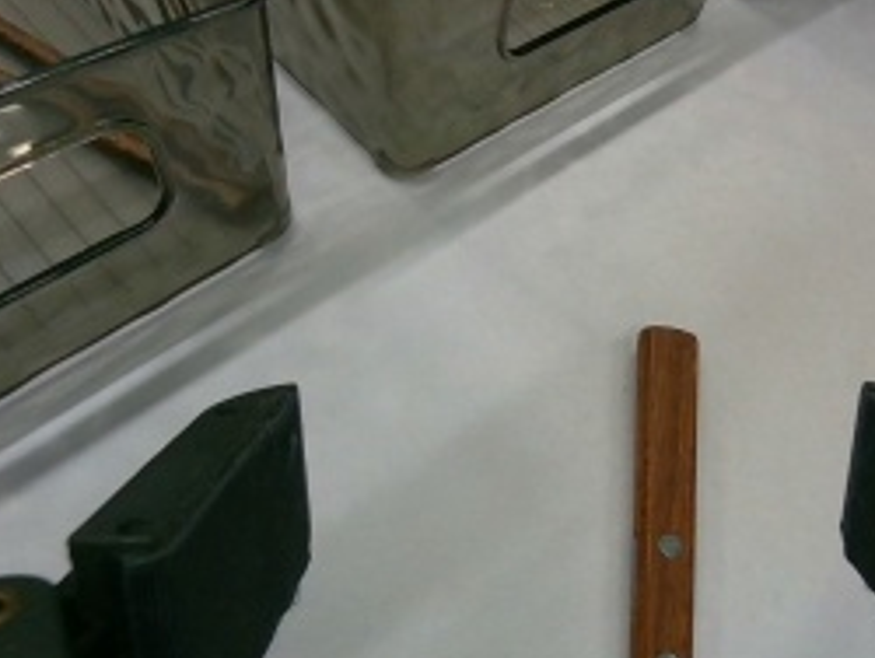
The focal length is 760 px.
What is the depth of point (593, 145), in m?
0.252
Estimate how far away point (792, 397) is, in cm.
21.7
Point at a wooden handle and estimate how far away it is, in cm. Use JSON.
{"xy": [663, 348], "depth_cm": 20.4}
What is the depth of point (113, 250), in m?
0.171
